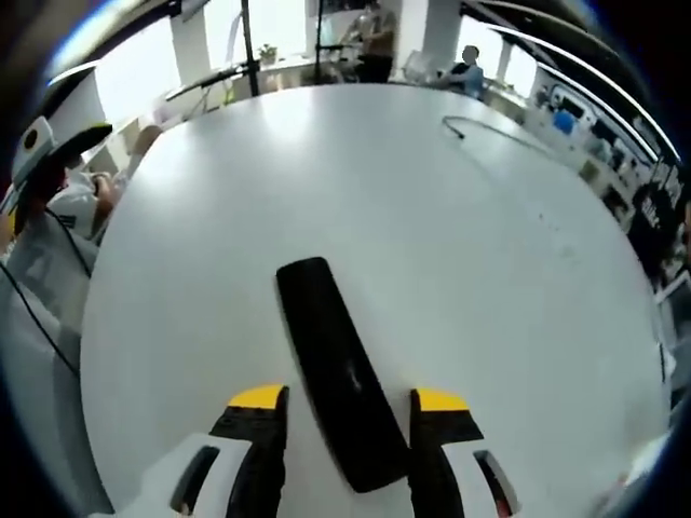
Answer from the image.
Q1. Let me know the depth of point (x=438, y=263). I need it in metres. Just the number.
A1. 0.170

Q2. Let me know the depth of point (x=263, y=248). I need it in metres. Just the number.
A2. 0.173

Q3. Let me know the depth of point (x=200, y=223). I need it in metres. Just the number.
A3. 0.188

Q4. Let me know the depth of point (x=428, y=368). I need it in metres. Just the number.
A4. 0.129

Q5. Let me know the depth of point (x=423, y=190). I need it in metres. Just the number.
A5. 0.219

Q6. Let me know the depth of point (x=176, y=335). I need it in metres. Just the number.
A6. 0.131

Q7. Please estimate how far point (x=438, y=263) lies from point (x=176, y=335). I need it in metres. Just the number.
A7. 0.212

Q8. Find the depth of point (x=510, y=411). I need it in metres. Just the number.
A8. 0.109

